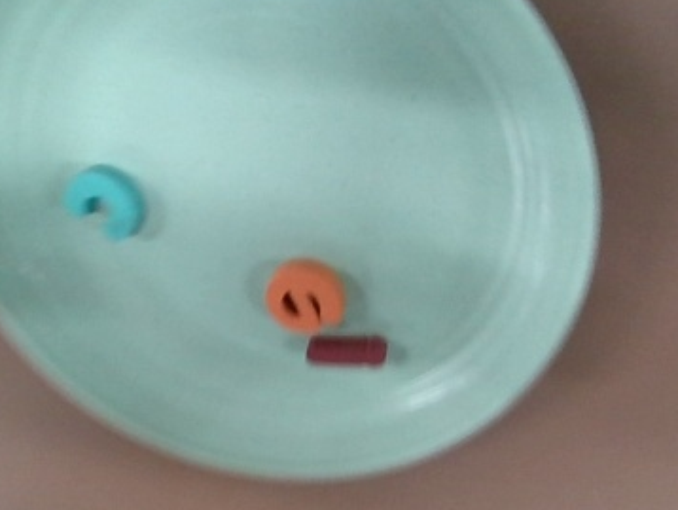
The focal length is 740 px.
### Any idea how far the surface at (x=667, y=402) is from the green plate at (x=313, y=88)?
6.5 in

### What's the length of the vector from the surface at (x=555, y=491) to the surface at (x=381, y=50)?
7.2 in

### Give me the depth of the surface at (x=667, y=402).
10.1 in

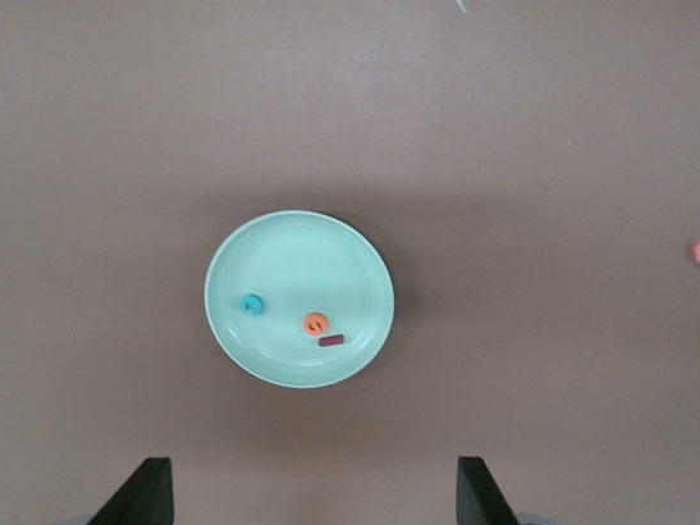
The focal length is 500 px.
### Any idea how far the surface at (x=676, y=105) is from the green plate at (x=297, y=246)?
15.5 in

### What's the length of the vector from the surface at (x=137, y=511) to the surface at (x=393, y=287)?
16.7 in

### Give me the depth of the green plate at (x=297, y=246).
20.5 in

